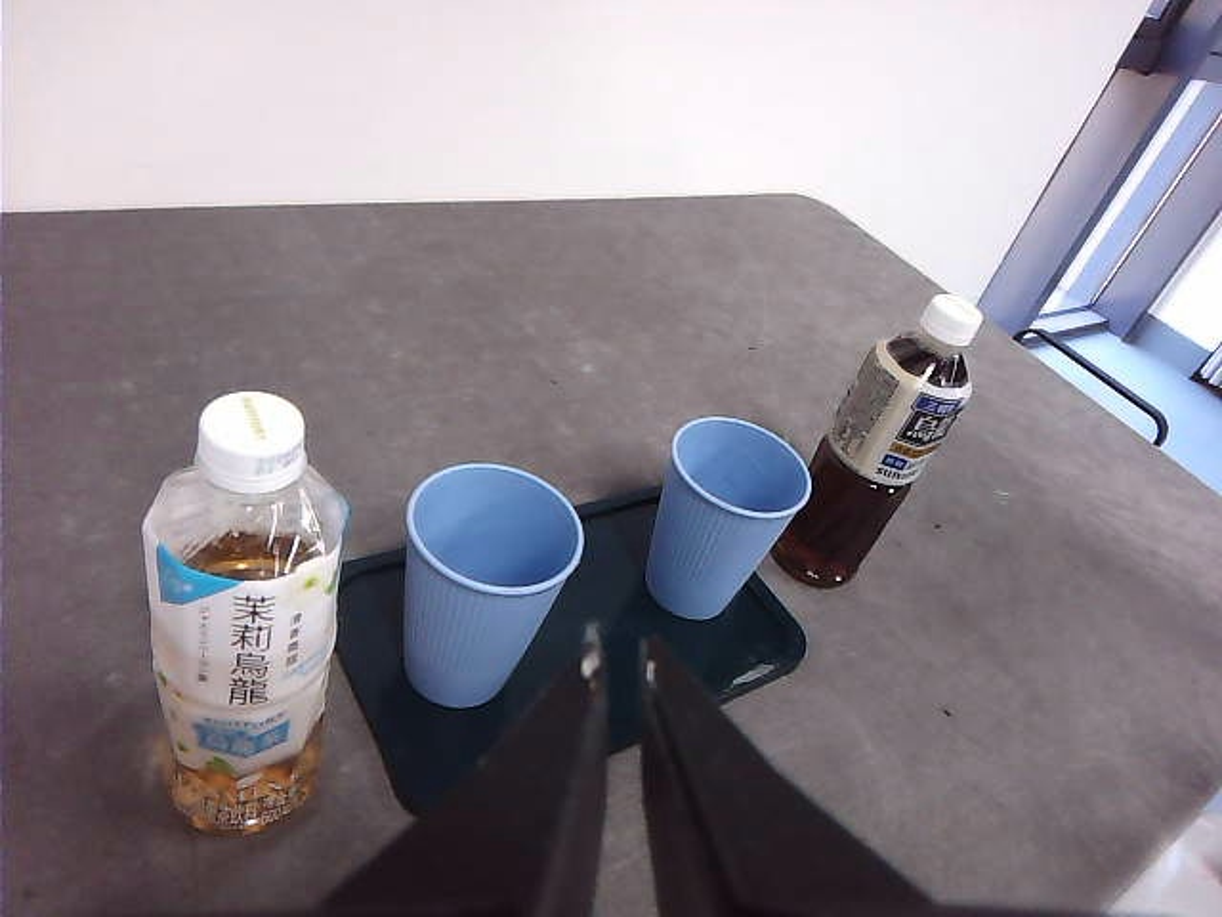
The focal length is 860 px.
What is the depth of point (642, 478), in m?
0.642
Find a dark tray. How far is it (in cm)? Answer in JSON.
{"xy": [753, 644], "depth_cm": 54.3}
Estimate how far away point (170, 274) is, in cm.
66.2
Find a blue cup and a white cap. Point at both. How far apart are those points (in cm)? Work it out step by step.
Blue cup: pixel (493, 533), depth: about 45.2 cm
White cap: pixel (252, 430), depth: about 26.8 cm
Offset across the image: about 6.6 cm
Depth offset = 45.2 - 26.8 = 18.4 cm
Total distance = sqrt(offset across the image^2 + depth offset^2) = sqrt(6.6^2 + 18.4^2) = 19.5 cm
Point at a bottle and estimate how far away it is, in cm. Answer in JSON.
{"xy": [243, 526], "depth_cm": 28.0}
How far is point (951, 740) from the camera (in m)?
0.537
